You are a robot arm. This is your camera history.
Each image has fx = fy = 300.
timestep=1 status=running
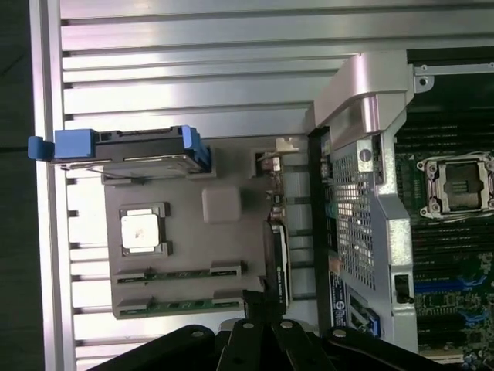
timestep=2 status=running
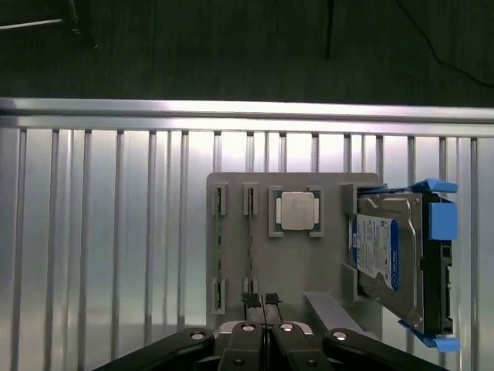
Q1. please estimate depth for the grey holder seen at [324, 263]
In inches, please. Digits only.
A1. 14.2

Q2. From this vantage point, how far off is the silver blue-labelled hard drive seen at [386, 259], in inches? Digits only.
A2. 10.4

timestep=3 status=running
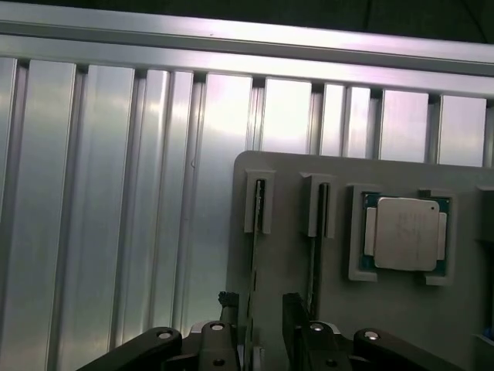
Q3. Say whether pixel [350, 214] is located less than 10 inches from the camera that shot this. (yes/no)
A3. yes

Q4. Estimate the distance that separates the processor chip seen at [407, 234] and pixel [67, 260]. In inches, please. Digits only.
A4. 8.5

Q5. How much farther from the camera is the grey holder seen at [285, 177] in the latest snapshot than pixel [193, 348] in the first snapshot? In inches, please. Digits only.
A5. 3.9

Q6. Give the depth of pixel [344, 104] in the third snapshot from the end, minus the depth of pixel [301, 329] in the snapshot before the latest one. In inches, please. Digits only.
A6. 5.1

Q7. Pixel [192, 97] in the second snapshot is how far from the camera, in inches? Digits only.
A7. 47.8

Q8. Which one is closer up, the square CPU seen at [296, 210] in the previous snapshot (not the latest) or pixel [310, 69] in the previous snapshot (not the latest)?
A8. square CPU seen at [296, 210] in the previous snapshot (not the latest)

